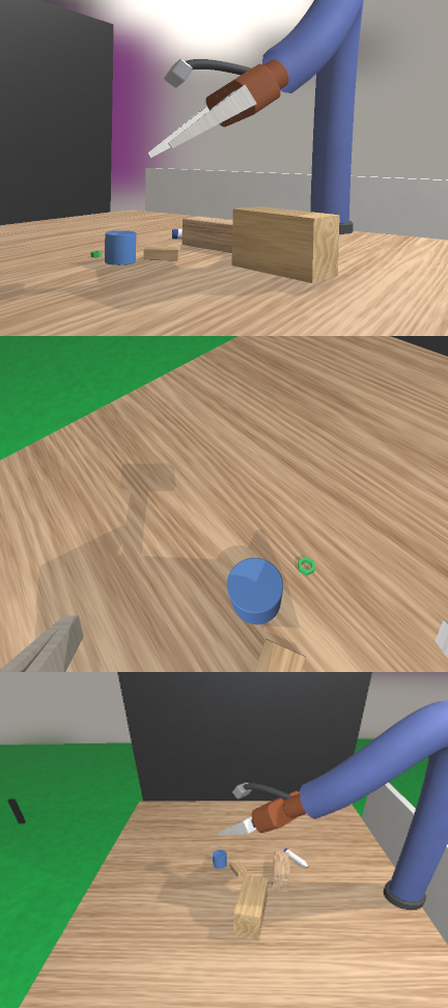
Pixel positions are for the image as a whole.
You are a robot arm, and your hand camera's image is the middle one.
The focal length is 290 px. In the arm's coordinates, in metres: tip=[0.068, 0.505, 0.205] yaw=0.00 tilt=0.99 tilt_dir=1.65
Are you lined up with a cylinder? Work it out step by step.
Cylinder: pixel (255, 590)
Where the gripper would land, going straight down: (263, 666)
Error right in the image ≈ -0.002 m
Error up in the image ≈ 0.044 m
Image right, in the arm's axes = (cos(yaw), sin(yaw)) = (cos(0.00), sin(0.00)) = (1.000, 0.000)
Image up, in the arm's axes = (-sin(yaw), cos(yaw)) = (0.000, 1.000)
Move = error right · image right + error up · image up = -0.002 · (1.000, 0.000) + 0.044 · (0.000, 1.000) = (-0.002, 0.044) m
New position = tip + move = (0.068, 0.505) + (-0.002, 0.044) = (0.066, 0.549) m
Distance to move = √((-0.002)² + 0.044²) = 0.044 m
Lined up (within 0.02 m)? 0.044 ≥ 0.02, so no
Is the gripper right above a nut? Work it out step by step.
Nut: pixel (309, 562)
Where the gripper would land, going straight down: (263, 666)
Error right in the image ≈ 0.044 m
Error up in the image ≈ 0.078 m
Image right, in the arm's axes = (cos(yaw), sin(yaw)) = (cos(0.00), sin(0.00)) = (1.000, 0.000)
Image up, in the arm's axes = (-sin(yaw), cos(yaw)) = (0.000, 1.000)
Move = error right · image right + error up · image up = 0.044 · (1.000, 0.000) + 0.078 · (0.000, 1.000) = (0.044, 0.078) m
New position = tip + move = (0.068, 0.505) + (0.044, 0.078) = (0.112, 0.583) m
Distance to move = √(0.044² + 0.078²) = 0.090 m
Lined up (within 0.02 m)? 0.090 ≥ 0.02, so no
